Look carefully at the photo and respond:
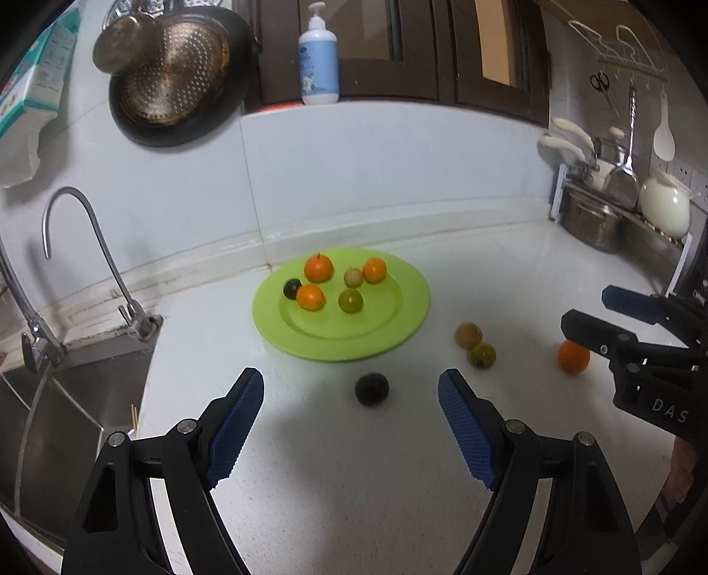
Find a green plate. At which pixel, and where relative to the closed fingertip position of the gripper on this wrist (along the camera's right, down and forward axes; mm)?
[398, 327], offset (51, -5, 155)

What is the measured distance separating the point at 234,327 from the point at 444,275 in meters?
0.303

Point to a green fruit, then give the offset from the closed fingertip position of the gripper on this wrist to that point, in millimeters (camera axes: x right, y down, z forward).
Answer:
[481, 355], offset (127, 19, 108)

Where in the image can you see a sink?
[49,398]

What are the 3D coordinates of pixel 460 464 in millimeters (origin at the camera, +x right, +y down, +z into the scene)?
(87, 131, 176)

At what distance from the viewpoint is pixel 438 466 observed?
17.8 cm

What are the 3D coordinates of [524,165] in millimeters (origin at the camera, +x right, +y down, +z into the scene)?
(400, -311, 479)

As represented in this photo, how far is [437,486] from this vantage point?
16.4 centimetres

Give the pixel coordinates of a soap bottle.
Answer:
(319,62)

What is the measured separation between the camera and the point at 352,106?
0.336 m

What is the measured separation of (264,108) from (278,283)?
288mm

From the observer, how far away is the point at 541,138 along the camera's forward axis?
0.429 metres

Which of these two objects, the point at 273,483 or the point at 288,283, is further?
the point at 288,283

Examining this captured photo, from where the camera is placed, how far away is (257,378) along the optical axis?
4.11 inches

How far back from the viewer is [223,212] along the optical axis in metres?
0.374

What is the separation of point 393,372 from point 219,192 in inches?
13.72

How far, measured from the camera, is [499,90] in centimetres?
41.4

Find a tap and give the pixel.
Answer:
(98, 234)

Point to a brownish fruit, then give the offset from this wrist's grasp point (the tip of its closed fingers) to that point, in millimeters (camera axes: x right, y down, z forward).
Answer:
(468,335), offset (122, 2, 131)

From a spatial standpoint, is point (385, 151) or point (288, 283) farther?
point (385, 151)

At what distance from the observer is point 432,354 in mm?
273

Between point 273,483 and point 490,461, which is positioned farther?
point 273,483

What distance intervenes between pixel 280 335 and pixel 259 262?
19.0 centimetres
